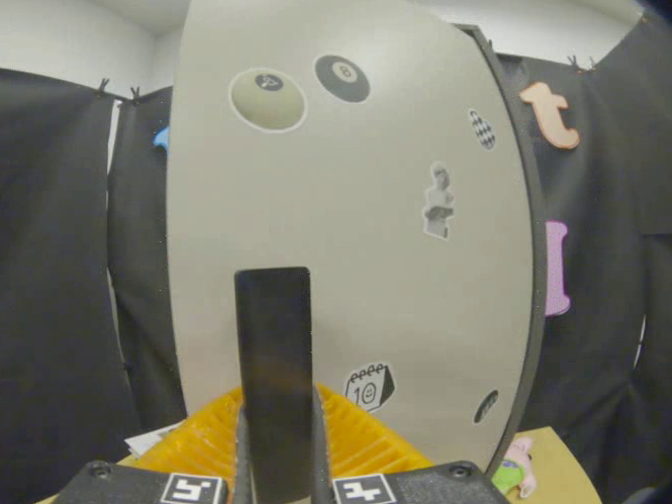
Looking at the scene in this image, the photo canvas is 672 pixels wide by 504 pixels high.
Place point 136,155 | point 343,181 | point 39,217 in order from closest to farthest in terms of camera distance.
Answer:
point 343,181 < point 39,217 < point 136,155

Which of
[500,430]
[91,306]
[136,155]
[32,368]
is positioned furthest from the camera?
[136,155]

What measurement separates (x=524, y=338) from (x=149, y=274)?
99.6 cm

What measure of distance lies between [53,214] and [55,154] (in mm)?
244

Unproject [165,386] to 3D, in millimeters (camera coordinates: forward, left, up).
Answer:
(892, 544, -506)

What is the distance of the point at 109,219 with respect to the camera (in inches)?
36.64

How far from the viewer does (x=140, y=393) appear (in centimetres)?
90.2

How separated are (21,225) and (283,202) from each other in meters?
1.006

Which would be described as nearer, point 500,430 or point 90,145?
point 500,430

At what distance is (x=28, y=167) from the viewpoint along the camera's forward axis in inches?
25.83

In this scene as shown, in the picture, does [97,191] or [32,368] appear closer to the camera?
[32,368]

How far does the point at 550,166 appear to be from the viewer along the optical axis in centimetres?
80.5

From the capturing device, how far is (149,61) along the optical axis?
1553mm

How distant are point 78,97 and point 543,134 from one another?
156.1cm

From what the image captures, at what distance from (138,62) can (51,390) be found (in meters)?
2.110

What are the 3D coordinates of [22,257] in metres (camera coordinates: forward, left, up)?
(0.640, 0.898, 0.001)

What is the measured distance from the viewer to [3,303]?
22.20 inches

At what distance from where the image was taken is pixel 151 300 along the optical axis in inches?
35.59

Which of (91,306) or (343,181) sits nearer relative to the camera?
(343,181)

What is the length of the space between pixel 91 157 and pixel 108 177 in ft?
0.371

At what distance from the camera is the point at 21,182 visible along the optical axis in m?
0.638

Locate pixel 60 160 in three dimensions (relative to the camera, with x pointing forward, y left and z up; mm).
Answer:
(761, 873, 372)

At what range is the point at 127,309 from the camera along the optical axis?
906mm
